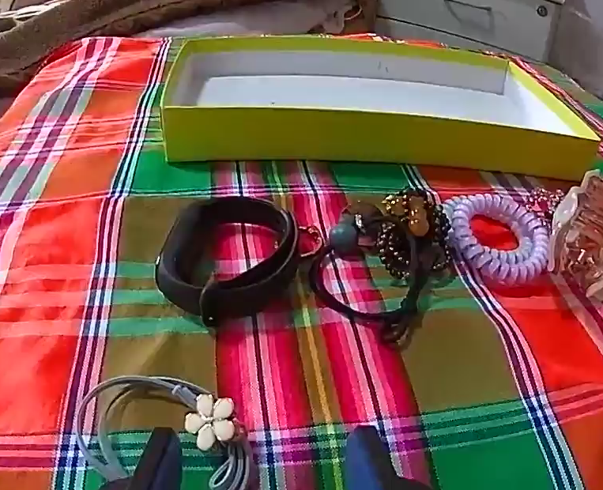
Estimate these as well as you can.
Q: How much distance separates the camera from the surface at (251, 412)?
[A] 0.149 m [B] 0.021 m [C] 0.041 m [D] 0.078 m
A: [A]
Q: distance from camera to the surface at (219, 457)?
[A] 0.068 m [B] 0.133 m
A: [B]
Q: How far from the camera would you say the surface at (43, 44) is?
[A] 0.495 m [B] 4.844 m [C] 2.264 m [D] 1.058 m
A: [A]
